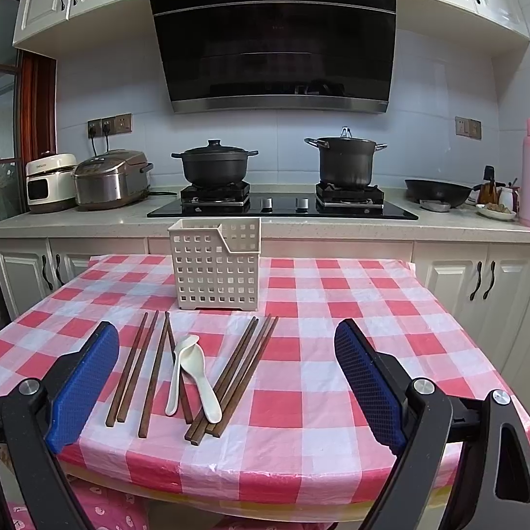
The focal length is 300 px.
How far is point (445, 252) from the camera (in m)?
0.70
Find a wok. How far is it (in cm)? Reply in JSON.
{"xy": [438, 192], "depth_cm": 94.8}
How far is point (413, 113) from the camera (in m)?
1.09
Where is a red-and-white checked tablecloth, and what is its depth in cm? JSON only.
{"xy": [323, 362], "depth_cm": 36.3}
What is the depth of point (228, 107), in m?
1.15
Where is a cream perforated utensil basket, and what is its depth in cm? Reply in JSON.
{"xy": [215, 265], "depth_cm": 48.9}
